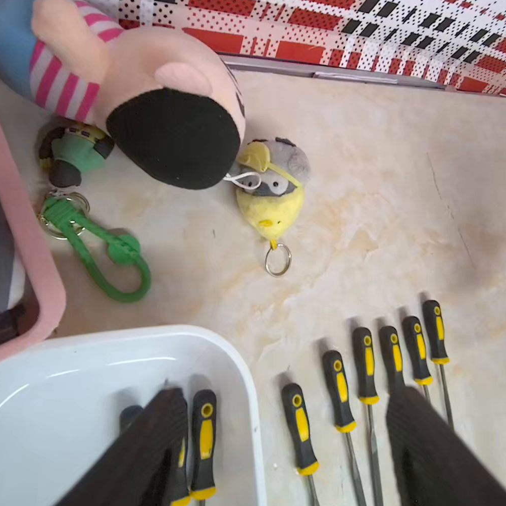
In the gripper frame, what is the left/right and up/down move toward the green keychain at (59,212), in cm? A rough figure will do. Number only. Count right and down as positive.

-16, 2

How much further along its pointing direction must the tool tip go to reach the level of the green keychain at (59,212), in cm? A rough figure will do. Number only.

15

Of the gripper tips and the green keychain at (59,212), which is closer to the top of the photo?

the green keychain at (59,212)

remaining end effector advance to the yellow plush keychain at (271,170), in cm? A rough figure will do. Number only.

21

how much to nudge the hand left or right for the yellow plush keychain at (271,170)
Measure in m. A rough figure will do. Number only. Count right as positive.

-0.01

